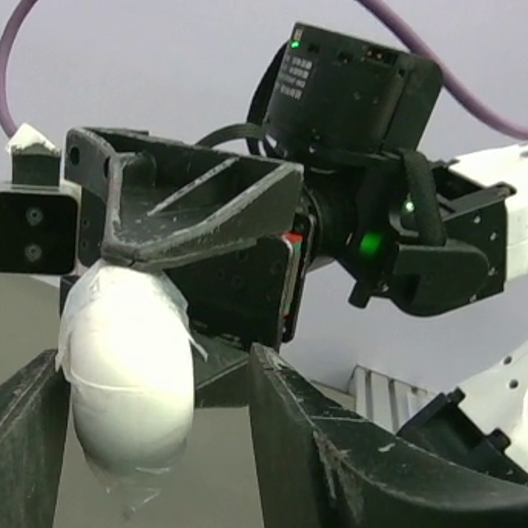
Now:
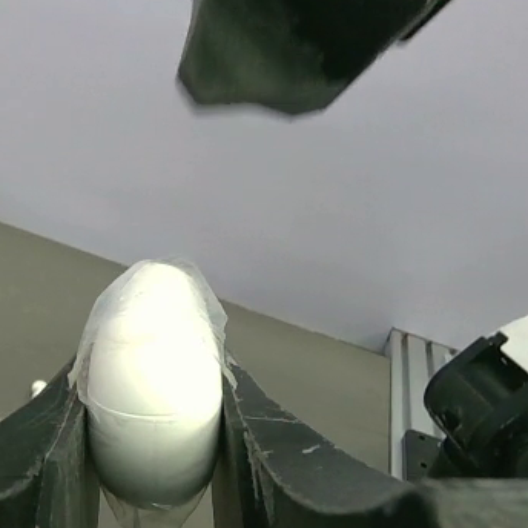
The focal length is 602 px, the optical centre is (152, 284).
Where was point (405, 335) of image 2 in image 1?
[369, 372]
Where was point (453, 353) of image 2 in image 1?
[415, 397]
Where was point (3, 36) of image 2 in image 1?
out of view
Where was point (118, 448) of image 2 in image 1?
moved
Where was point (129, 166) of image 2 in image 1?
hidden
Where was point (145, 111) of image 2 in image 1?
hidden
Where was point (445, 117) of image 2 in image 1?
hidden
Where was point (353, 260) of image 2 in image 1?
[320, 298]
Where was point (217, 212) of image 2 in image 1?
hidden
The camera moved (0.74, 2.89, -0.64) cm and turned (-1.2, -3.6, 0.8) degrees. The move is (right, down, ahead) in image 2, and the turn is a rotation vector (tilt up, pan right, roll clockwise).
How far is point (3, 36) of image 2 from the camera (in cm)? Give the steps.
In image 1: out of view, so can't triangulate
Depth: about 78.1 cm
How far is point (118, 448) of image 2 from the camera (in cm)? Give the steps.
In image 1: it moved, so can't triangulate
Depth: about 9.7 cm
